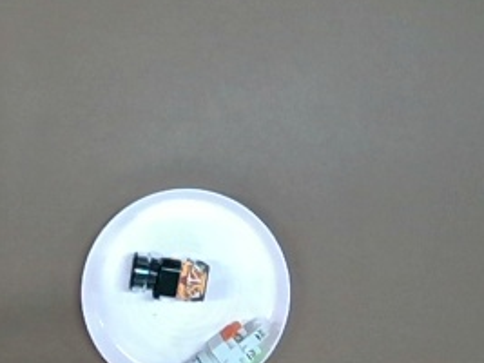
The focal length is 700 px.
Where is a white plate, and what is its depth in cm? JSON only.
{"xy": [144, 334], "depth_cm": 63.3}
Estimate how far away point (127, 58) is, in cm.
63.2
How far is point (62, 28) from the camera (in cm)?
63.1
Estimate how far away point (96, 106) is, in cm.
63.2
